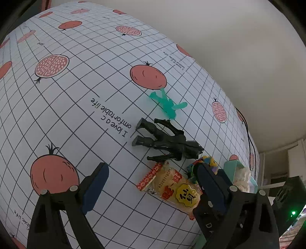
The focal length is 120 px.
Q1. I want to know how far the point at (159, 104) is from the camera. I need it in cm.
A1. The depth is 18.4 cm.

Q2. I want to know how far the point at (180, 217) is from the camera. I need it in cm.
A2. The depth is 14.3 cm.

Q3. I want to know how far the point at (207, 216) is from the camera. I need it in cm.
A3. The depth is 7.7 cm.

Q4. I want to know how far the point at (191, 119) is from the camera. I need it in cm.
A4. The depth is 20.6 cm.

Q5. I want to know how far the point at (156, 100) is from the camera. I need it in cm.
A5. The depth is 18.3 cm.

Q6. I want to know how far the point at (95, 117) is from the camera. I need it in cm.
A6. The depth is 13.5 cm.

